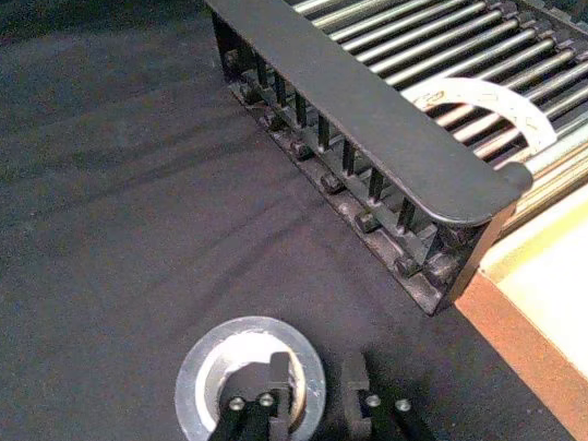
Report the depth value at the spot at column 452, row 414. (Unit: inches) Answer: about 7.0 inches
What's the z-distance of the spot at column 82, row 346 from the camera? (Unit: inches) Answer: about 8.2 inches
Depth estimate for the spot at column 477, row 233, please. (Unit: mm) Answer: about 144 millimeters
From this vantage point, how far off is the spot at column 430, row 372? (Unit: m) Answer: about 0.189 meters
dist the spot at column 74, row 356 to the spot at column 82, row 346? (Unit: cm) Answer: about 0.5 centimeters
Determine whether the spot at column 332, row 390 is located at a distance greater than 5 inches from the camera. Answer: yes
